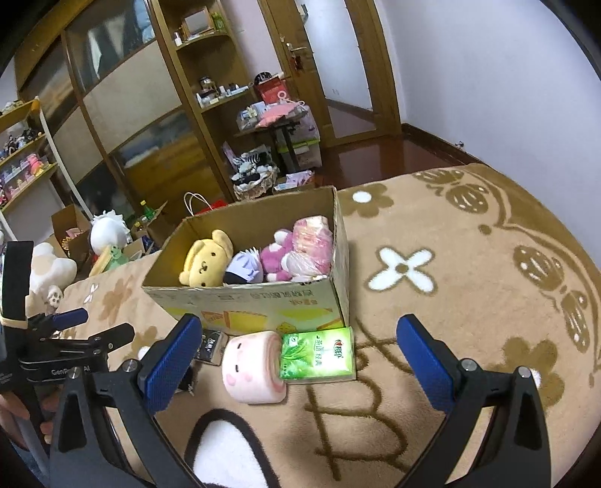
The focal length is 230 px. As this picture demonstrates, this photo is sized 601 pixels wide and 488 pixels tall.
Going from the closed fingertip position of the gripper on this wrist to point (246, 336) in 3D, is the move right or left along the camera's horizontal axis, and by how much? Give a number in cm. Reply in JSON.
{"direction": "left", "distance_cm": 5.7}

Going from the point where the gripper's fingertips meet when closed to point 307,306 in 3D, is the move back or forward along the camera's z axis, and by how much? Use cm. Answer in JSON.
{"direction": "forward", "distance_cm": 7.5}

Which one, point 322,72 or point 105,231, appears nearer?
point 105,231

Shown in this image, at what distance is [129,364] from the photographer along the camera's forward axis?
0.061 metres

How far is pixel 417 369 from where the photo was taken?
0.080 meters

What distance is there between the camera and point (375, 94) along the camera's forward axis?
1.584 metres

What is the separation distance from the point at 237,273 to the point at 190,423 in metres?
0.212

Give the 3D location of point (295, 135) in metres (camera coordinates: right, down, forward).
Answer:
(-0.027, -0.734, 1.368)

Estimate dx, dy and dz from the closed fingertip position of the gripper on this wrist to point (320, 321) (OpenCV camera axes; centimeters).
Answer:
(1.9, 3.4, 9.2)

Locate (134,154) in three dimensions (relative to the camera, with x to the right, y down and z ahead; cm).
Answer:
(-110.1, -63.2, 116.0)

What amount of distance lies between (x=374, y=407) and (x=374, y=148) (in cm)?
190.9

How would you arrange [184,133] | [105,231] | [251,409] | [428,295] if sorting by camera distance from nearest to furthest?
[251,409] → [428,295] → [105,231] → [184,133]

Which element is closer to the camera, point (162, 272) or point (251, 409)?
point (251, 409)

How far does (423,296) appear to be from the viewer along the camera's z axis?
0.241 metres

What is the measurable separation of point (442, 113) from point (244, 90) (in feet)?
4.414

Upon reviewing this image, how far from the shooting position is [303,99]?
155.6 cm

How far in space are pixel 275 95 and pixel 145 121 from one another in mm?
903

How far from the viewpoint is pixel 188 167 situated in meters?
1.299

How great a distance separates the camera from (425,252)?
0.283 m

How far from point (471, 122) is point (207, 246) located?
1561 millimetres

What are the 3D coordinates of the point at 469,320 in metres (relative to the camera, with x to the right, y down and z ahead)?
(0.188, 0.079, 0.198)

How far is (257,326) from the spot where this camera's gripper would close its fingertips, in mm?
139

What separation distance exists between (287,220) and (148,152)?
4.721 feet

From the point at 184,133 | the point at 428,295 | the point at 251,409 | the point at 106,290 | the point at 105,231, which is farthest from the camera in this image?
the point at 184,133

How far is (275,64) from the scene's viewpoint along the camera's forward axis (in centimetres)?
133.1

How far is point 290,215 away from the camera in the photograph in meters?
0.307
